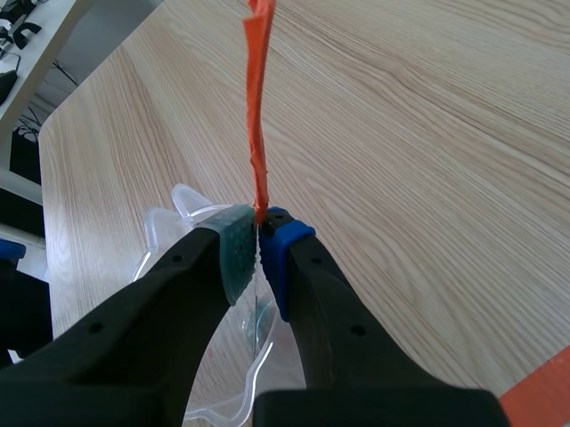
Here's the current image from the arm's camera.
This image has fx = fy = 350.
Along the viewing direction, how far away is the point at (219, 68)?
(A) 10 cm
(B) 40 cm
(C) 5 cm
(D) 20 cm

B

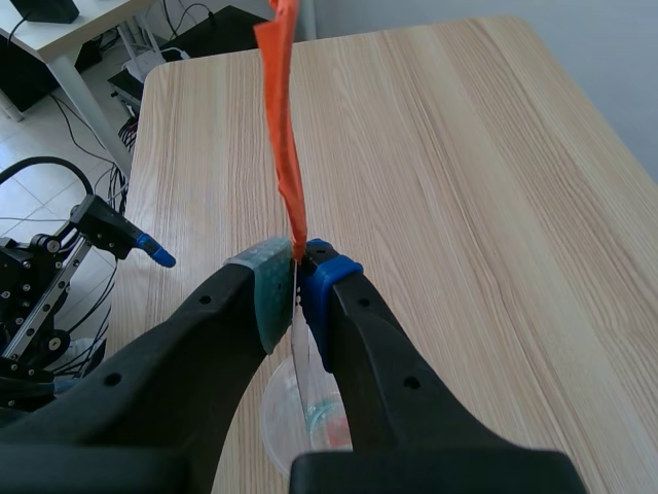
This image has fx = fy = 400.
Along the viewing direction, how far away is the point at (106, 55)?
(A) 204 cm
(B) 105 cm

A

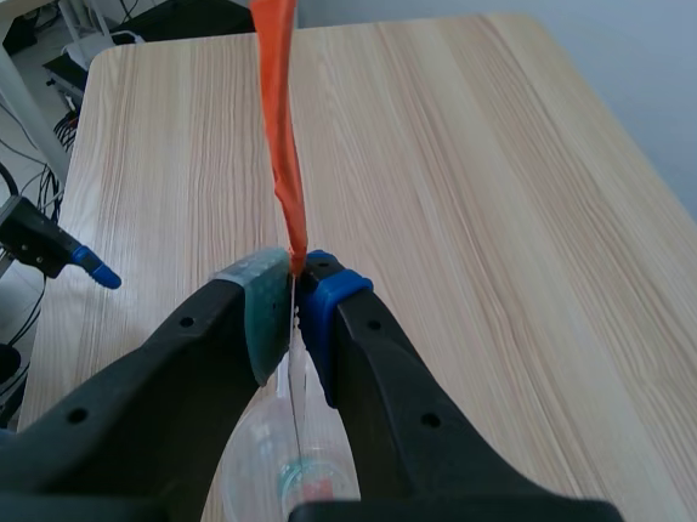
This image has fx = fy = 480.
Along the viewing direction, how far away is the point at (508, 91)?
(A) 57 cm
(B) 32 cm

A

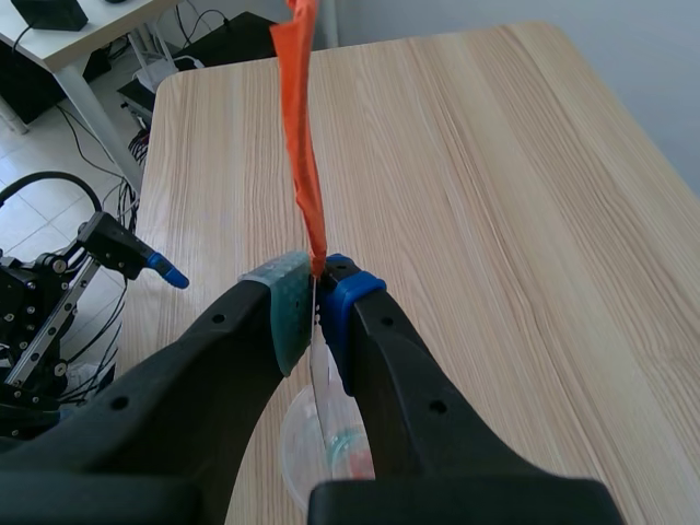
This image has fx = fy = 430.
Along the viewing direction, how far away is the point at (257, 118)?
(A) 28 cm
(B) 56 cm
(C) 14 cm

B

